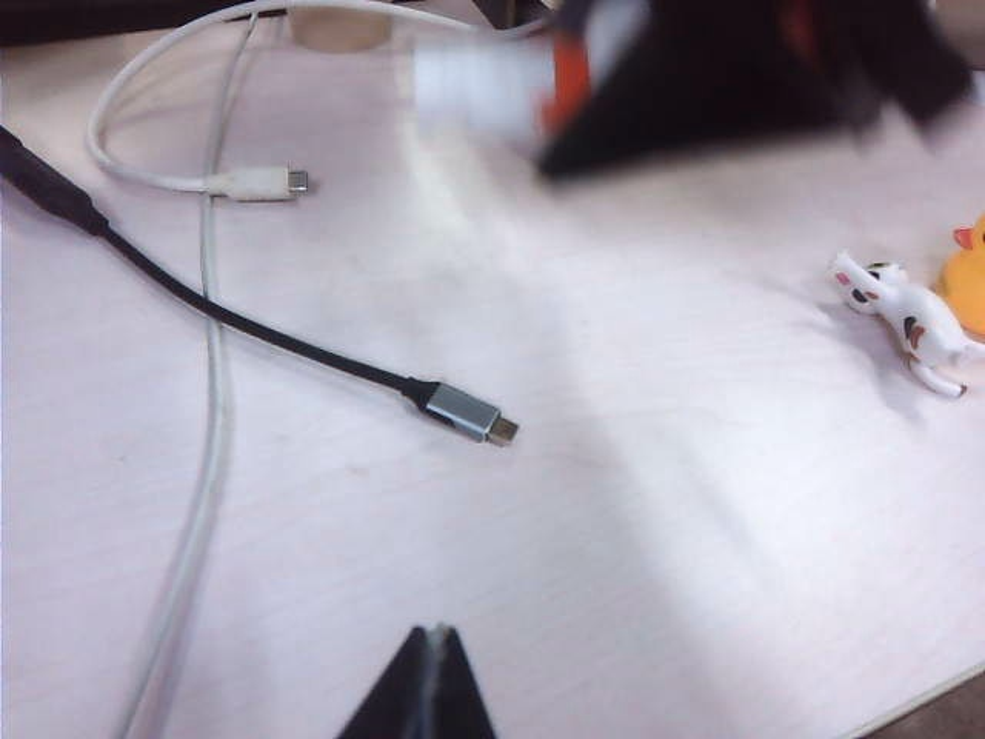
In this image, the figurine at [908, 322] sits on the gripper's right.
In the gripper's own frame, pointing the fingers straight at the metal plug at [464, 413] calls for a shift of 0.4 centimetres left and 3.1 centimetres down.
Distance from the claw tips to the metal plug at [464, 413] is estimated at 11.3 centimetres.
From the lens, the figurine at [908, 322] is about 22.9 centimetres away.
